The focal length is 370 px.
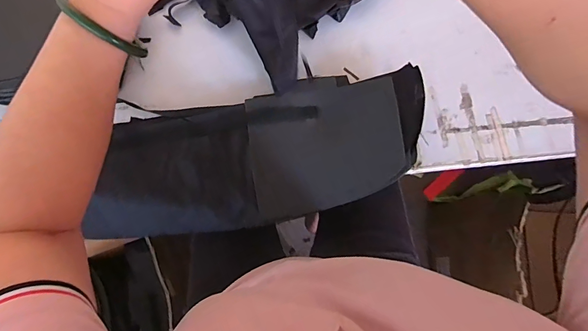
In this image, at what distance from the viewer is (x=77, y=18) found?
246mm

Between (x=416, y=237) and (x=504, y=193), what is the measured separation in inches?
17.35

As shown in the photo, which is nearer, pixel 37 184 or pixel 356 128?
pixel 37 184

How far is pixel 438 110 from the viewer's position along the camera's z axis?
59.2 centimetres

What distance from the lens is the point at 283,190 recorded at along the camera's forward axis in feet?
1.77

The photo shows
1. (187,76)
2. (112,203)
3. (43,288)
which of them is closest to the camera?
(43,288)

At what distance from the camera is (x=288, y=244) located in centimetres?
126.2

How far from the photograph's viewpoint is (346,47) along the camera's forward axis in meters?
0.61

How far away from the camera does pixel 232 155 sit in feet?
1.77

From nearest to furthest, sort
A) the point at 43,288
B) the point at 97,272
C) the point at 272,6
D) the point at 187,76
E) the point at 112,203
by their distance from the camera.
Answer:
the point at 43,288, the point at 272,6, the point at 112,203, the point at 187,76, the point at 97,272

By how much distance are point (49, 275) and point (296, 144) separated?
36.9 cm

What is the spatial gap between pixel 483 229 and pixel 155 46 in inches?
34.00

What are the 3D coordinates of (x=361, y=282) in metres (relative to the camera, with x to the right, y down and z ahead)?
(0.058, 0.102, 0.335)

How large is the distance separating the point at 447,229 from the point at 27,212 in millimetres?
1100

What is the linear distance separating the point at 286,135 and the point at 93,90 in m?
0.32

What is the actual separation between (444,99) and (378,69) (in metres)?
0.11

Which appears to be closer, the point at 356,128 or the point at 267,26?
the point at 267,26

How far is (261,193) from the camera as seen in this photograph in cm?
53.6

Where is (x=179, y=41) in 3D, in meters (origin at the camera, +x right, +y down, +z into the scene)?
(-0.187, -0.202, 0.587)

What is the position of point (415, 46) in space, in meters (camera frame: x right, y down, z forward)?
(0.189, -0.188, 0.601)

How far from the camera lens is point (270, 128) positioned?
554 millimetres

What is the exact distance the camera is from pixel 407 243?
2.103ft
